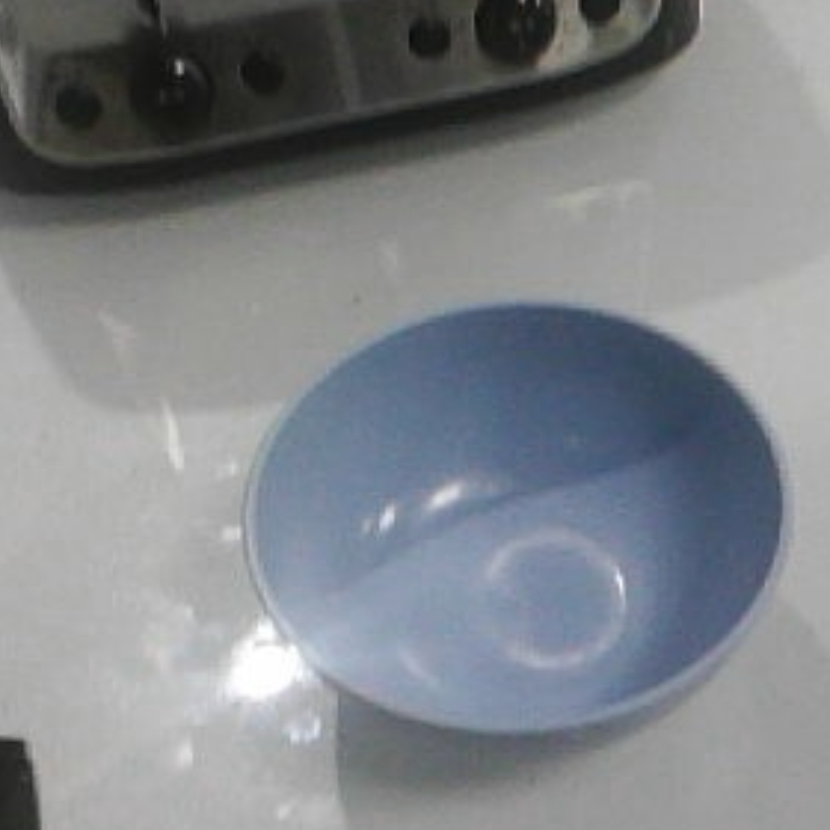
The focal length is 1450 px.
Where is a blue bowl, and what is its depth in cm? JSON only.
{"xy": [520, 511], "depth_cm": 42.1}
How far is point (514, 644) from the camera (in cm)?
40.0
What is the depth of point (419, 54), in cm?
48.6
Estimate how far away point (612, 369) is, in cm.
40.0
